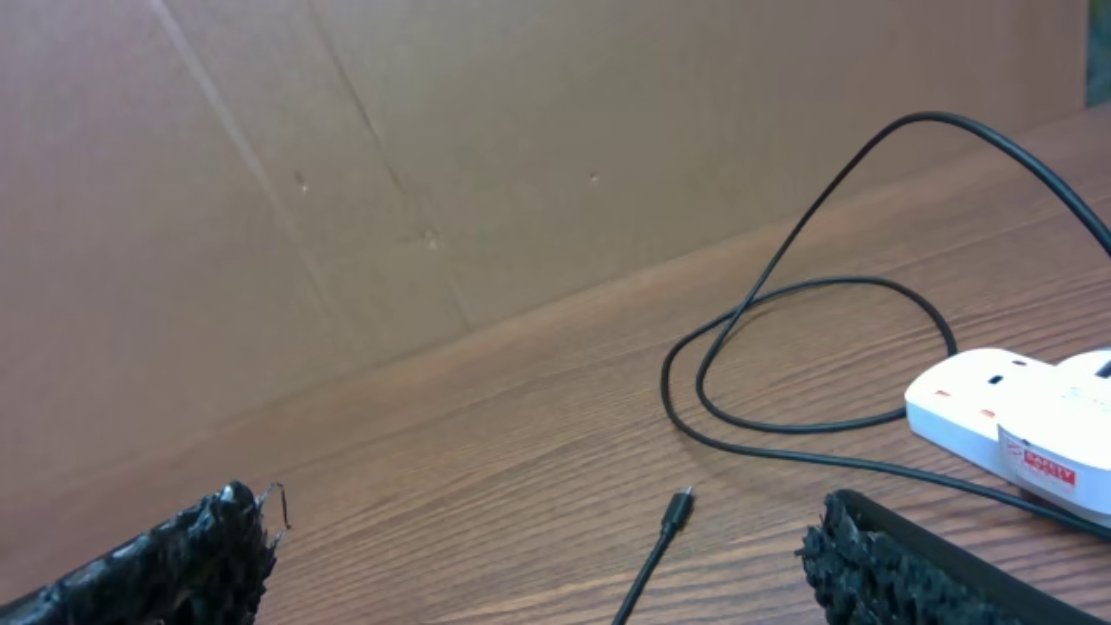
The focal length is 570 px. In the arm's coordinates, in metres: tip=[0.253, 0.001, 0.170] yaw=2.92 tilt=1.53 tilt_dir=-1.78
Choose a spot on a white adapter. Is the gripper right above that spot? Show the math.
White adapter: pixel (1012, 410)
Where the gripper would land: below the picture
Error right in the picture ≈ 0.161 m
Error up in the picture ≈ 0.135 m
Picture right, in the arm's axes = (cos(yaw), sin(yaw)) = (cos(2.92), sin(2.92)) = (-0.976, 0.220)
Picture up, in the arm's axes = (-sin(yaw), cos(yaw)) = (-0.220, -0.976)
Move = error right · picture right + error up · picture up = 0.161 · (-0.976, 0.220) + 0.135 · (-0.220, -0.976) = (-0.187, -0.096) m
New position = tip + move = (0.253, 0.001) + (-0.187, -0.096) = (0.066, -0.095) m
Distance to move = √((-0.187)² + (-0.096)²) = 0.210 m
Lined up (within 0.02 m)? 0.210 ≥ 0.02, so no
